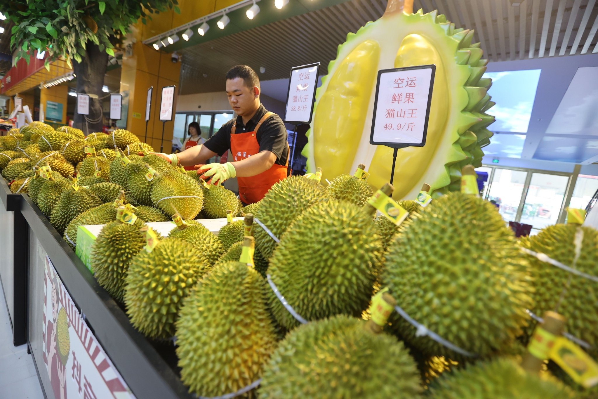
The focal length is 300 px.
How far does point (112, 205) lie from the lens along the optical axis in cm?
146

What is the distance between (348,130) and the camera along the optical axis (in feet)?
6.19

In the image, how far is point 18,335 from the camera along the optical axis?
2.12 m

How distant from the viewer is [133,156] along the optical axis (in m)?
2.08

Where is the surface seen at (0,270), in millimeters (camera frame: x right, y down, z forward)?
(-2763, 661, 2764)

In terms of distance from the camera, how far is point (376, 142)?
140 cm

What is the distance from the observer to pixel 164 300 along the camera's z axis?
0.76 m

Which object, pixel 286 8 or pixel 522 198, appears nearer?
pixel 286 8

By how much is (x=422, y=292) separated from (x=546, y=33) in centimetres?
522

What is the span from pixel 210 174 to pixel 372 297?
148 cm

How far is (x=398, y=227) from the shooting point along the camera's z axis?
0.88 m

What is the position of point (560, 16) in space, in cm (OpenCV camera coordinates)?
(309, -217, 353)

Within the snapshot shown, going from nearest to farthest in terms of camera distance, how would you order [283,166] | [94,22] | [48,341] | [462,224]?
[462,224] < [48,341] < [283,166] < [94,22]

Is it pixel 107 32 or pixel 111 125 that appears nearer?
pixel 107 32

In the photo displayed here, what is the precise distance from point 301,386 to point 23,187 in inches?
103

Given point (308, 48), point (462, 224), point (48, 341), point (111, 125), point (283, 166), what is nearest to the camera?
point (462, 224)

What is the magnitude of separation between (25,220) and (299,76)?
7.15 ft

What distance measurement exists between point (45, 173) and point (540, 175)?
47.6 feet

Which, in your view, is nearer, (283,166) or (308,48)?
(283,166)

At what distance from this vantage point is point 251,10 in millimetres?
4488

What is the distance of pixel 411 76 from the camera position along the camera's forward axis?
1.27 metres

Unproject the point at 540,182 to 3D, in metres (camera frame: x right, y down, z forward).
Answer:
(9.24, -0.65, 11.41)

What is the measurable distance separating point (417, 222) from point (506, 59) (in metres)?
5.95
